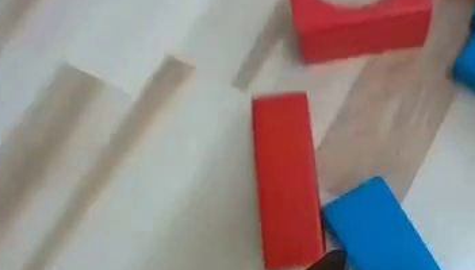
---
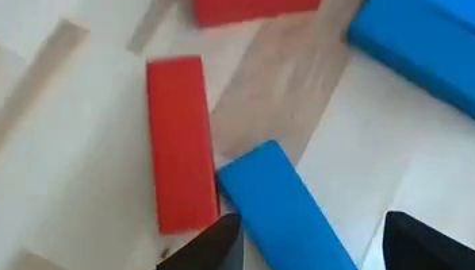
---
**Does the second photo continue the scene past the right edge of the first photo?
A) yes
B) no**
A)

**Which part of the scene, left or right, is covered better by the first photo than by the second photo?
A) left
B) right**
A)

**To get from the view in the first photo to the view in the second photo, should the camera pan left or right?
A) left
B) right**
B)

